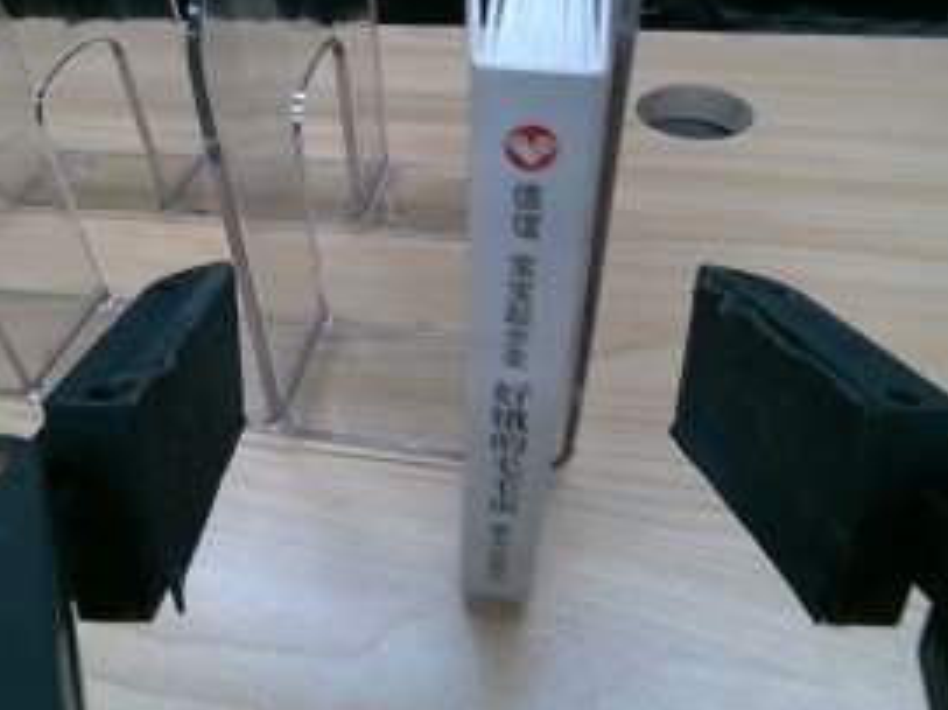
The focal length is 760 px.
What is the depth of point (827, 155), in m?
0.301
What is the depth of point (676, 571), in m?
0.179
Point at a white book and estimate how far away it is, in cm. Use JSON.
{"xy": [508, 410], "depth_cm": 13.4}
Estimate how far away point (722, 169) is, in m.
0.300
